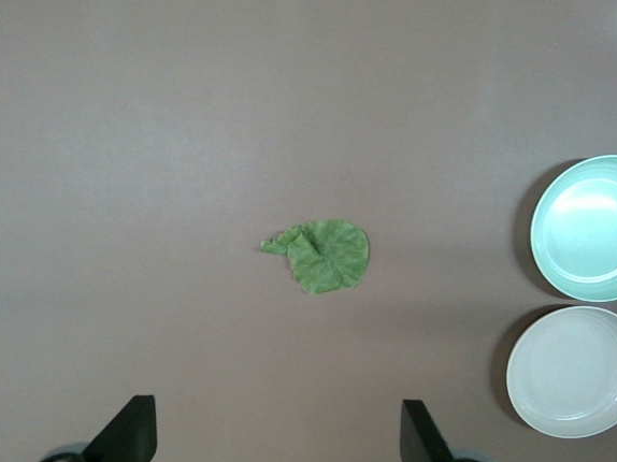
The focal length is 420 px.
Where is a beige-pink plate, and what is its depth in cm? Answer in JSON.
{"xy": [576, 370], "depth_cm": 60.4}
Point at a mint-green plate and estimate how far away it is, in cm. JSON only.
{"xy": [592, 226], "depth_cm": 57.1}
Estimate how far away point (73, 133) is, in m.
0.574
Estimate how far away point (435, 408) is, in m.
0.623
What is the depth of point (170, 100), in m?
0.566
